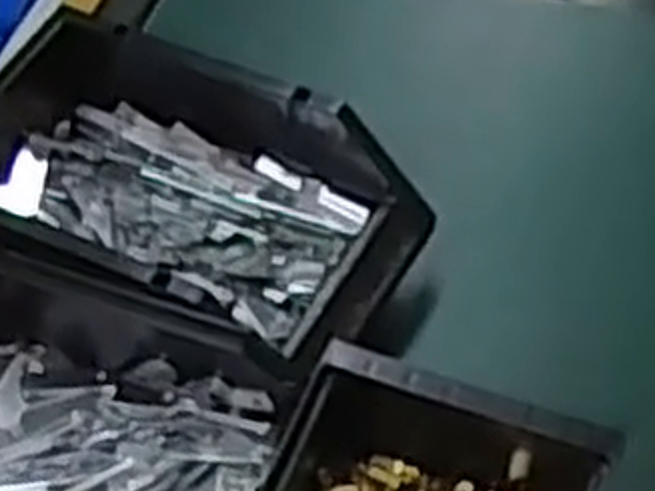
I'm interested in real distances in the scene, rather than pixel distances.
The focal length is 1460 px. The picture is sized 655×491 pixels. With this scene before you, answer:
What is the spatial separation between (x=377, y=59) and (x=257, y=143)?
13.3 centimetres

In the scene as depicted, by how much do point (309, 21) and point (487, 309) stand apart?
168mm

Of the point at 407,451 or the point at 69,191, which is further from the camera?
the point at 69,191

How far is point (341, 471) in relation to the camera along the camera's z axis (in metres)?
0.529

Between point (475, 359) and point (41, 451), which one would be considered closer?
point (41, 451)

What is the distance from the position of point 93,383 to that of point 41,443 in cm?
3.7

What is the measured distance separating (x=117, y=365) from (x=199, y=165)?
0.101 m

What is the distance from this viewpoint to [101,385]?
21.83 inches

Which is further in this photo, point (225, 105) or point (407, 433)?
point (225, 105)

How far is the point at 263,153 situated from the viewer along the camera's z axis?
2.023ft

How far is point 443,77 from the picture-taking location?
0.732 m

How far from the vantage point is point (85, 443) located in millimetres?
529

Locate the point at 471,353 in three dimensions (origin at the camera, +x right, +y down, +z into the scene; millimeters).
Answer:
(70, 53, 717)

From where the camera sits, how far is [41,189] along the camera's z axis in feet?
2.027

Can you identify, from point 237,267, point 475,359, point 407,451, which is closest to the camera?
point 407,451

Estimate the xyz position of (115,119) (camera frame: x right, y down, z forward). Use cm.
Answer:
(-9.3, -5.5, 63.7)

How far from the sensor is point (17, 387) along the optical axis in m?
0.553

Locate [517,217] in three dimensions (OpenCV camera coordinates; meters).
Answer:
(0.094, -0.014, 0.734)

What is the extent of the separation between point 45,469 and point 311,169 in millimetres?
174

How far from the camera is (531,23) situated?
29.50 inches

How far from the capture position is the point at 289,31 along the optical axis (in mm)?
722

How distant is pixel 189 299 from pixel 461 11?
0.933 ft

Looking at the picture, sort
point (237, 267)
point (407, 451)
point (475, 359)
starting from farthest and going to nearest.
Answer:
point (475, 359)
point (237, 267)
point (407, 451)
